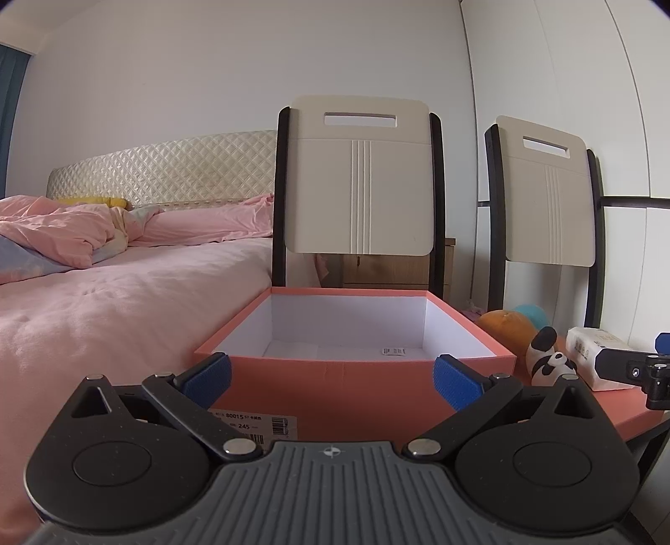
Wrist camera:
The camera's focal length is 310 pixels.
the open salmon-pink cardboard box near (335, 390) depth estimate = 0.26 meters.
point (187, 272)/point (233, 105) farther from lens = Point (233, 105).
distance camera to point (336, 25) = 1.26 meters.
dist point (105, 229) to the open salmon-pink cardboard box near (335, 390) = 0.80 meters.
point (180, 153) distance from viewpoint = 1.31 meters.
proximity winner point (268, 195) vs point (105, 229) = Point (105, 229).
